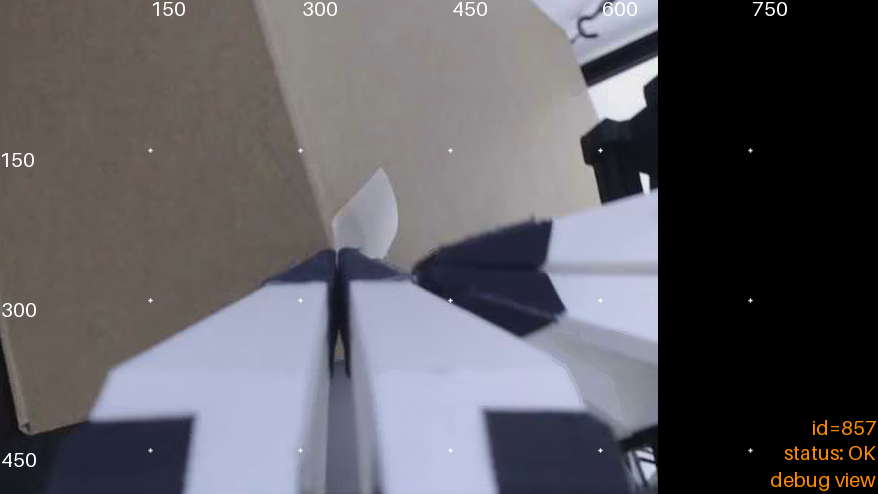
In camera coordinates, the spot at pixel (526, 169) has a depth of 31.6 cm.
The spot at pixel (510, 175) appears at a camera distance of 29.6 cm.
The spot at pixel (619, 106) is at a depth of 68.9 cm.
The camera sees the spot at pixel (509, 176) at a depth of 29.4 cm.
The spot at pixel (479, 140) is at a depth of 28.0 cm.
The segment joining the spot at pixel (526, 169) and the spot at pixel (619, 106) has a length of 42.8 cm.
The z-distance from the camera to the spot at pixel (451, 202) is 23.6 cm.
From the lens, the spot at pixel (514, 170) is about 30.2 cm away.
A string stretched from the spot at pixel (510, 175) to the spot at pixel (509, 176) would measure 0.2 cm.
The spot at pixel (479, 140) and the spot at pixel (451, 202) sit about 5.4 cm from each other.
